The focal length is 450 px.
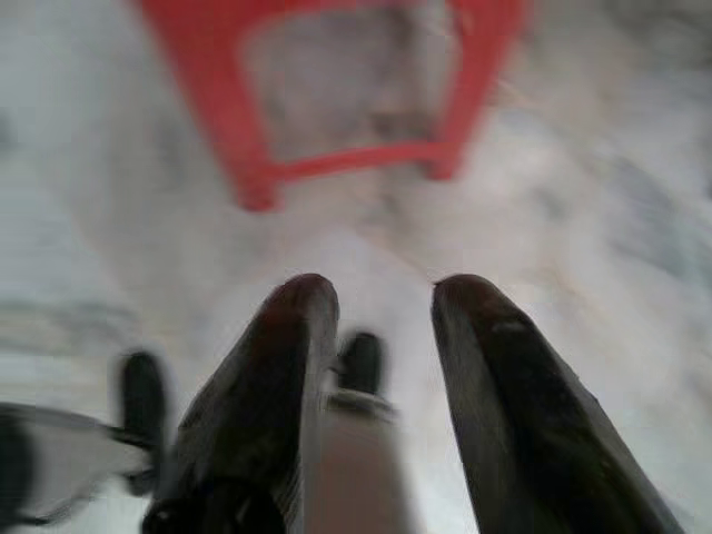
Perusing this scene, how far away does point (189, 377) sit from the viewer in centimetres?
64.3

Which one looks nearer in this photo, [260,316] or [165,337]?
[260,316]

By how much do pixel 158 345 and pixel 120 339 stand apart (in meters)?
0.058

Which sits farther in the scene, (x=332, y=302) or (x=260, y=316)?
(x=332, y=302)

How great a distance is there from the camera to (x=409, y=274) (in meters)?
0.648

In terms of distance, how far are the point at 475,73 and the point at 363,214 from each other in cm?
30.5

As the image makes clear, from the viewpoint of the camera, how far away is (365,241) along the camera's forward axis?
25.78 inches

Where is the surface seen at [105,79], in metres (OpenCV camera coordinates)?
(-0.462, -0.354, 0.840)

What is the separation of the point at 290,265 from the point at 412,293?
182 mm

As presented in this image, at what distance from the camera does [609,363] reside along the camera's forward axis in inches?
24.77

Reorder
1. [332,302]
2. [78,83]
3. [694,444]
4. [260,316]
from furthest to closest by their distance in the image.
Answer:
[78,83] → [694,444] → [332,302] → [260,316]

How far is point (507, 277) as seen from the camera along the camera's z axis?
0.643m

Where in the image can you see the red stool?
(458, 106)

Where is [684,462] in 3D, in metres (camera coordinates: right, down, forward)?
(0.468, 0.272, 0.613)

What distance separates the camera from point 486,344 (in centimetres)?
6.9

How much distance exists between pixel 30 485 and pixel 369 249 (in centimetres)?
45.6

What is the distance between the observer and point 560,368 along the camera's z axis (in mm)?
65

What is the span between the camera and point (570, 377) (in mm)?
65
